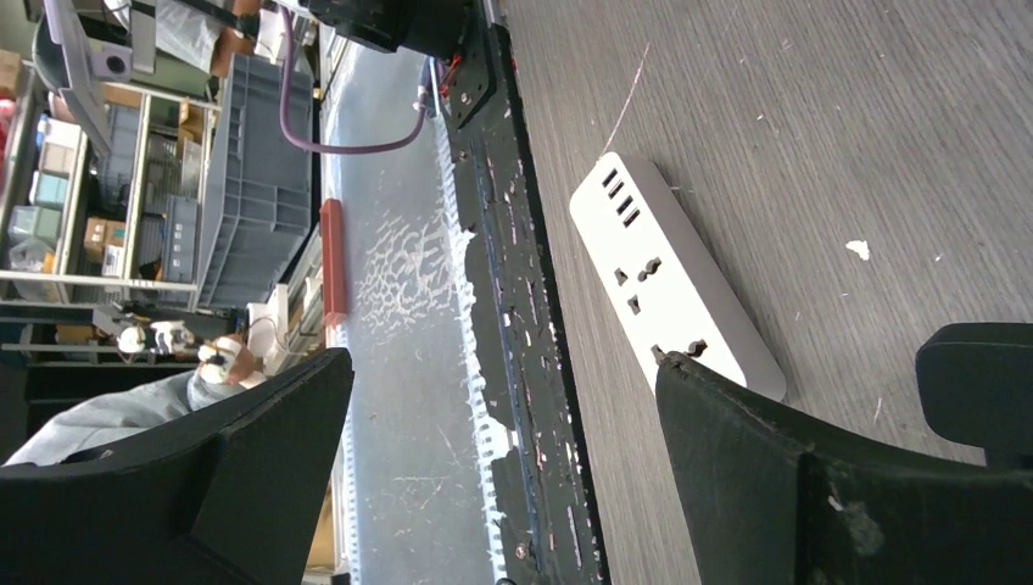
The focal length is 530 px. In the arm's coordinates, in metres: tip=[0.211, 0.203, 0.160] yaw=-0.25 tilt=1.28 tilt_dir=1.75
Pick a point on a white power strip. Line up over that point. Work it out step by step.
White power strip: at (682, 316)
Going straight down, the gripper lands at: (767, 373)
Error right in the image ≈ -0.029 m
Error up in the image ≈ 0.028 m
Image right, in the arm's axes = (cos(yaw), sin(yaw)) = (cos(-0.25), sin(-0.25)) = (0.969, -0.247)
Image up, in the arm's axes = (-sin(yaw), cos(yaw)) = (0.247, 0.969)
Move = error right × image right + error up × image up = -0.029 × (0.969, -0.247) + 0.028 × (0.247, 0.969) = (-0.021, 0.034) m
Target = tip + move = (0.211, 0.203) + (-0.021, 0.034) = (0.190, 0.237) m
Length of the move = √((-0.021)² + 0.034²) = 0.040 m
Already lined up (within 0.02 m)? 0.040 ≥ 0.02, so no
